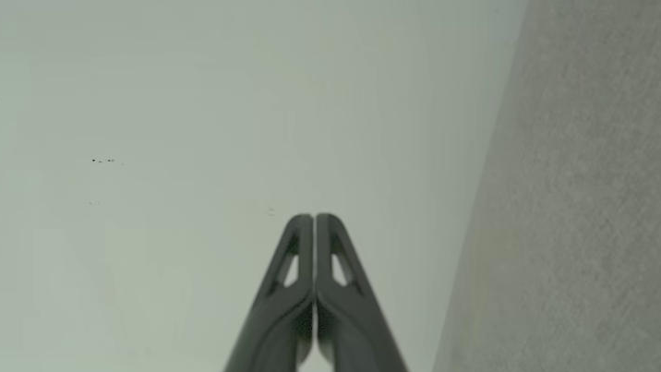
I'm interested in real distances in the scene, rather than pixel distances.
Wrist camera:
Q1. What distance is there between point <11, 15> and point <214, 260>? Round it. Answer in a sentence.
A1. The segment joining point <11, 15> and point <214, 260> has a length of 0.42 m.

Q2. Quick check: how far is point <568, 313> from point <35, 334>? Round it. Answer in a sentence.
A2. The straight-line distance between point <568, 313> and point <35, 334> is 0.88 m.

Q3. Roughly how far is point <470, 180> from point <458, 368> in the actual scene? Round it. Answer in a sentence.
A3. Taking depth into account, point <470, 180> and point <458, 368> are 0.29 m apart.

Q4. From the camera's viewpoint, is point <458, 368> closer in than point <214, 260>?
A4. Yes

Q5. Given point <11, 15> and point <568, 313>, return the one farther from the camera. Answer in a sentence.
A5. Of the two, point <11, 15> and point <568, 313>, the farther is point <11, 15>.

